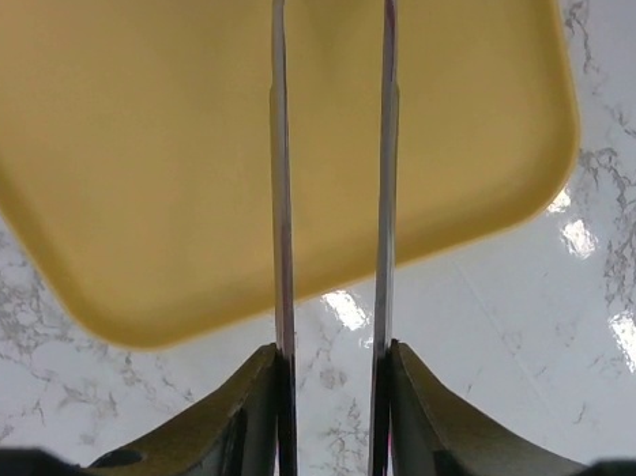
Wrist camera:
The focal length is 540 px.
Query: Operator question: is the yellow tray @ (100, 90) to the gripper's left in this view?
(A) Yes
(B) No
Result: (A)
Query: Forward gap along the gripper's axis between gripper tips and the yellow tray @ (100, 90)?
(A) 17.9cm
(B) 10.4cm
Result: (B)
